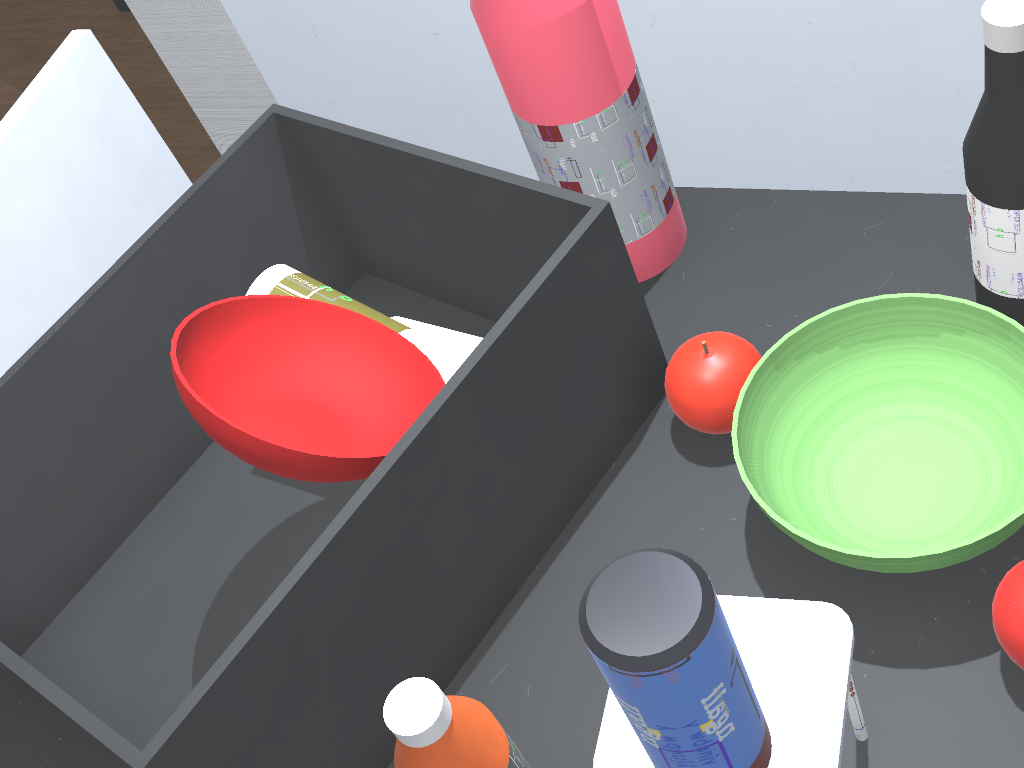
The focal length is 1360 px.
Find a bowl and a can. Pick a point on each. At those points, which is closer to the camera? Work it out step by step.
Bowl: pixel (889, 432), depth ≈ 83.2 cm
Can: pixel (673, 662), depth ≈ 49.8 cm
Depths: 49.8 < 83.2
Answer: can
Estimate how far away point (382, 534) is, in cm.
72.8
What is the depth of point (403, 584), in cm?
75.6
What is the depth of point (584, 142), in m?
0.884
